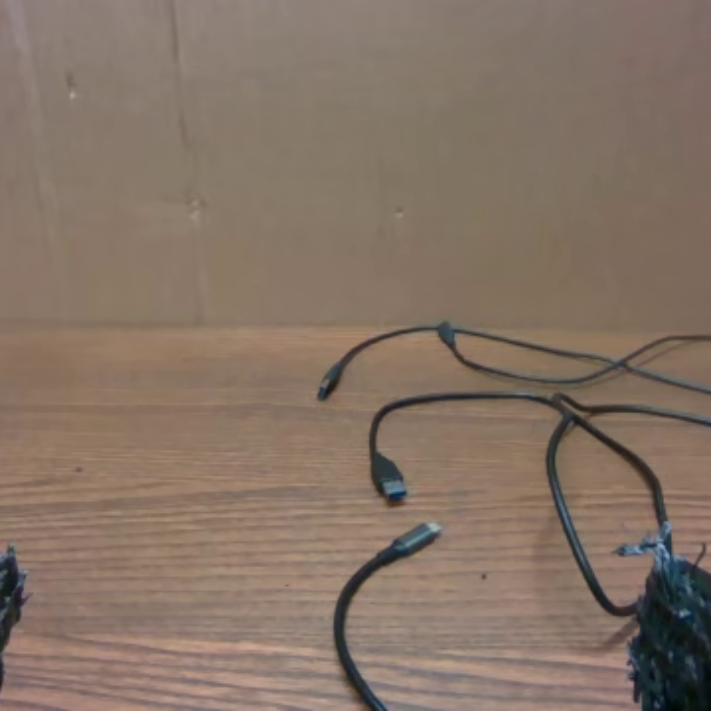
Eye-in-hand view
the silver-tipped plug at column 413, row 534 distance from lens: 361 mm
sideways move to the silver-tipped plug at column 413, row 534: 43 mm right
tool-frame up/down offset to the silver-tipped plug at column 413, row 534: 172 mm down
